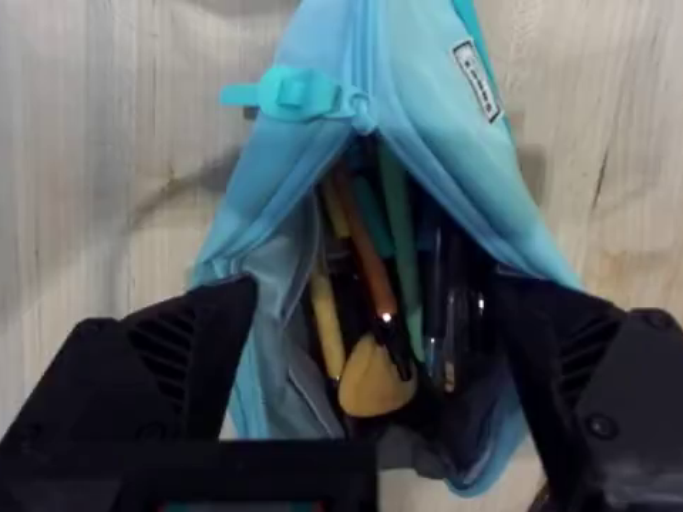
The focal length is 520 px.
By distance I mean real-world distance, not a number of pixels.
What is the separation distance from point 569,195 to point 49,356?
278 millimetres

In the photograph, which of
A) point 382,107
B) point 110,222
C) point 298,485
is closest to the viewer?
point 298,485

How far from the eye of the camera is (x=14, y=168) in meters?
0.254

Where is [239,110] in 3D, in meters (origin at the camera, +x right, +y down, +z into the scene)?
(-0.048, -0.069, 0.247)

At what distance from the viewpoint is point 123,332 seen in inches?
6.59

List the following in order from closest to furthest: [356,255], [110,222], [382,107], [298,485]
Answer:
[298,485] → [382,107] → [356,255] → [110,222]

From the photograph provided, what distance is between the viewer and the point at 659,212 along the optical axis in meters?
0.258

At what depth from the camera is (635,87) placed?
24.4cm

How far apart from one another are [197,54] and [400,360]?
0.169 m

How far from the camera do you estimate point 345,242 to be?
23.1 centimetres

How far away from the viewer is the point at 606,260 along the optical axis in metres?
0.264

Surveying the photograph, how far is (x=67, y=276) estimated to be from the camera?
0.874 feet

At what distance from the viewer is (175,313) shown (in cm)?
17.6

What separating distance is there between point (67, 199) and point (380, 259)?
0.507 ft

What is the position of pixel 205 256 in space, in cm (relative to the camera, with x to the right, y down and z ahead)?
(-4.9, 0.0, 19.2)

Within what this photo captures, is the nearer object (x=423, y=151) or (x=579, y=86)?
(x=423, y=151)

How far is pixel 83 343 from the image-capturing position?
16.2cm

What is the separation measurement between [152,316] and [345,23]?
0.373ft

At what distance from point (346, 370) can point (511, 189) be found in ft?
0.377

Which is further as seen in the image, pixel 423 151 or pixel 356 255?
pixel 356 255

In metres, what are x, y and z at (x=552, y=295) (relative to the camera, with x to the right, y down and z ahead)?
(0.073, 0.013, 0.176)

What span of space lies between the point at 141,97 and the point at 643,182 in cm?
24.8

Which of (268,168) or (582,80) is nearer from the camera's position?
(268,168)
